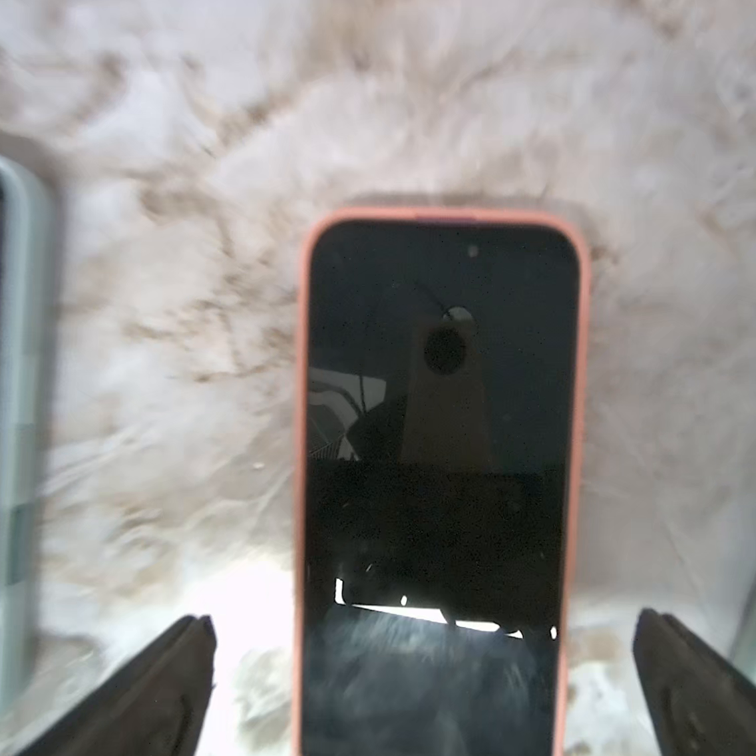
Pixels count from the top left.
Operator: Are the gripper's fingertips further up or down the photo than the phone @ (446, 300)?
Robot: Down.
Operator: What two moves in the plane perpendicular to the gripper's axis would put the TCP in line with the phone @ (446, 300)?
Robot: Right by 0.3 cm, up by 5.5 cm.
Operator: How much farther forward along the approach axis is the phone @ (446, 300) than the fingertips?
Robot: Around 4.8 cm.
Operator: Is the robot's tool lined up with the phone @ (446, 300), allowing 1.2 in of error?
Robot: No.
